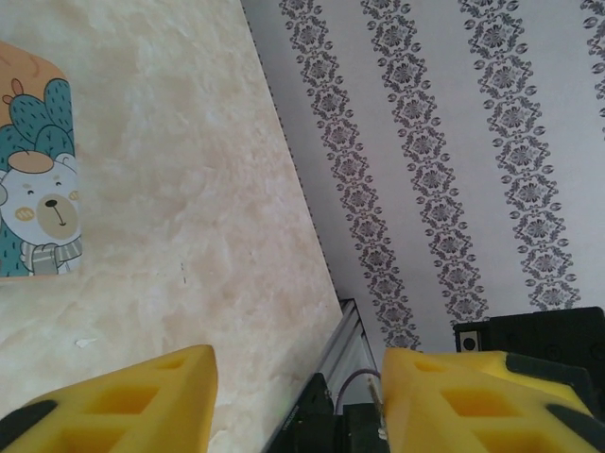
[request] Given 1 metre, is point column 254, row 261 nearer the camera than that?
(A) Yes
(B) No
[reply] A
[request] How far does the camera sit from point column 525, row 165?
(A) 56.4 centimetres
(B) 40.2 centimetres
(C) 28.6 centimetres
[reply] A
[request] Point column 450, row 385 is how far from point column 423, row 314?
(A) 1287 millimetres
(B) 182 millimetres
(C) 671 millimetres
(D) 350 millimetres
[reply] C
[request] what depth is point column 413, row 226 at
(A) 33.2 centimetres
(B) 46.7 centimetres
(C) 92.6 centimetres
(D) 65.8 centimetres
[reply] D
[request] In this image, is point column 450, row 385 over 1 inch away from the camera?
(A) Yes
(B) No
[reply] A
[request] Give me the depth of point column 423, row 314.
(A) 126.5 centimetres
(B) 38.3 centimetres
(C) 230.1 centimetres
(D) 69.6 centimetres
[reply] D
